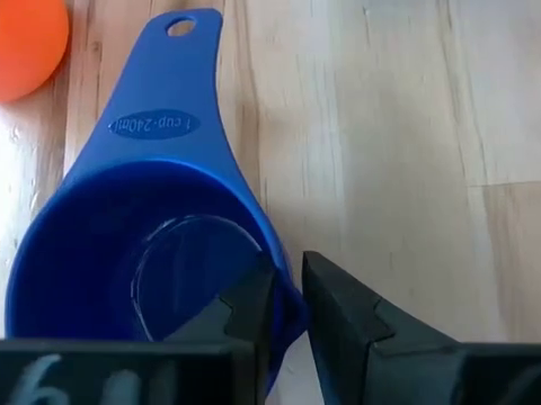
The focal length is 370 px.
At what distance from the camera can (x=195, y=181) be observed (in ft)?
0.377

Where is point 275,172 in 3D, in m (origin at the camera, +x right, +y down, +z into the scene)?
(0.002, -0.013, 0.155)

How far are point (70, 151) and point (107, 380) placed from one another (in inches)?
6.66

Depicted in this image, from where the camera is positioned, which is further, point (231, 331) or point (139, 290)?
point (139, 290)

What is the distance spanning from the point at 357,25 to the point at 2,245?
19.7cm

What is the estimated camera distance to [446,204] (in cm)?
14.0

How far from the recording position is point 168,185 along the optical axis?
0.392ft

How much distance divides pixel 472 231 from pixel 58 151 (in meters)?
0.189

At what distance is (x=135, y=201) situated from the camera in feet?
0.403

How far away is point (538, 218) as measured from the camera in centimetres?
13.4

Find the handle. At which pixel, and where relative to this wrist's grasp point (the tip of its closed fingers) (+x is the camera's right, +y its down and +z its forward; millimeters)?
(166,78), offset (-41, -62, 11)

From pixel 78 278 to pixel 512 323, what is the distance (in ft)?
0.492

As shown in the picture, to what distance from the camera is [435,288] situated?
0.136 metres

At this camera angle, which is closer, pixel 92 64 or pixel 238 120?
pixel 238 120

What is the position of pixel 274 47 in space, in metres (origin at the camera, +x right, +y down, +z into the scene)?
(0.002, -0.070, 0.166)

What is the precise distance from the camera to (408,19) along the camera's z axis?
0.514ft

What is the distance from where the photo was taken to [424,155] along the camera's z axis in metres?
0.145

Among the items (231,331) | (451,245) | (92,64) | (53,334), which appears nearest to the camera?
(231,331)
